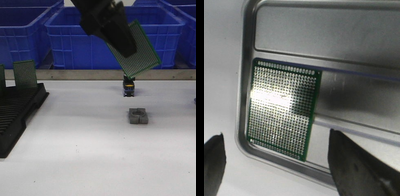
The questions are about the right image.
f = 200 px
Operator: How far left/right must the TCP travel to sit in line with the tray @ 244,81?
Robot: 2.9 cm left
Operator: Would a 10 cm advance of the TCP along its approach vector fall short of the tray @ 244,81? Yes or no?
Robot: No
